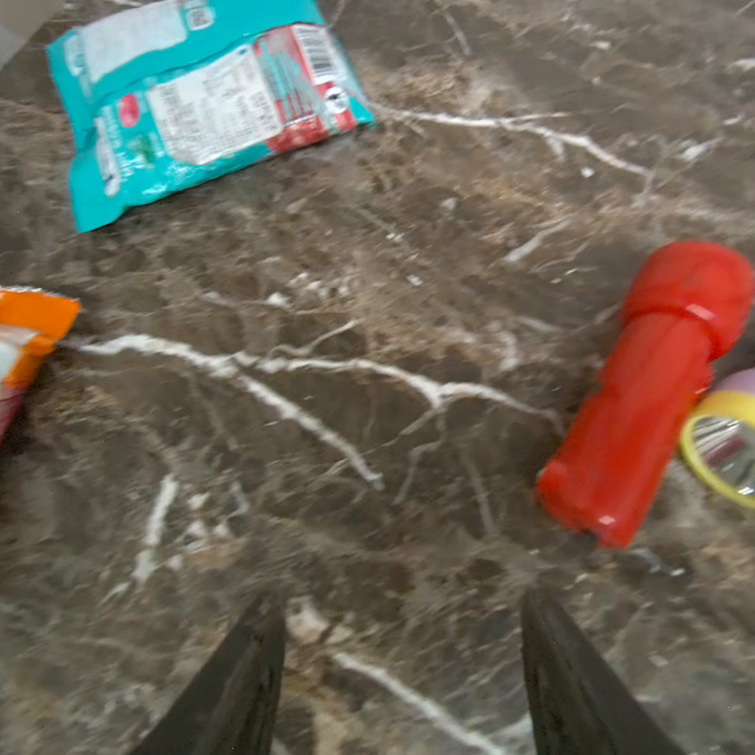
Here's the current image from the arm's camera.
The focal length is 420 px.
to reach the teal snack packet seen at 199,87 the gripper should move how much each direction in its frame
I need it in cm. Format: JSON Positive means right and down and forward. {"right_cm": -10.7, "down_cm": -11.4, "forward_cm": 20.2}
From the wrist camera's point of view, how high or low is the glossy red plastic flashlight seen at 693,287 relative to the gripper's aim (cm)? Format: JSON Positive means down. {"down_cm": -4.1}
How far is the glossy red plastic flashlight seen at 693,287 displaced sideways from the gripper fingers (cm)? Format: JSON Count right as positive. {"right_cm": 11.7}
